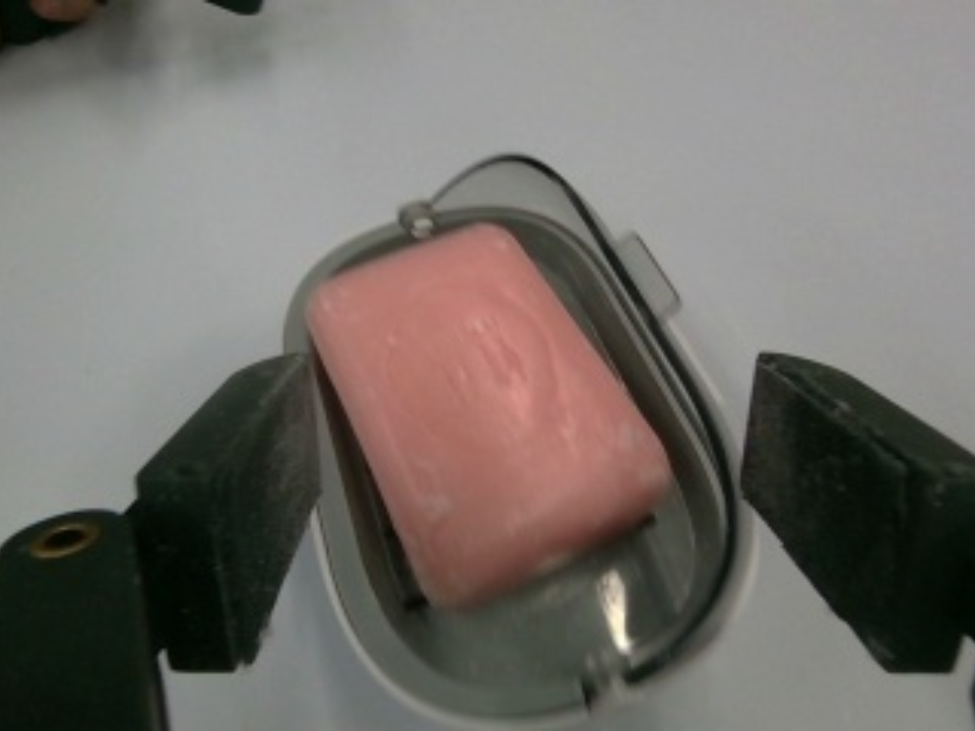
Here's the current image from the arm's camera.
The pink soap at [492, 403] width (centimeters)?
5.2cm
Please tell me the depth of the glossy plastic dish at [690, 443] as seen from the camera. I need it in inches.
5.3in
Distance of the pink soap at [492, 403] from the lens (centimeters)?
13.2cm
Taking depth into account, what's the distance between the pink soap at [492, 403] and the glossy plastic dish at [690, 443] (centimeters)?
4.2cm
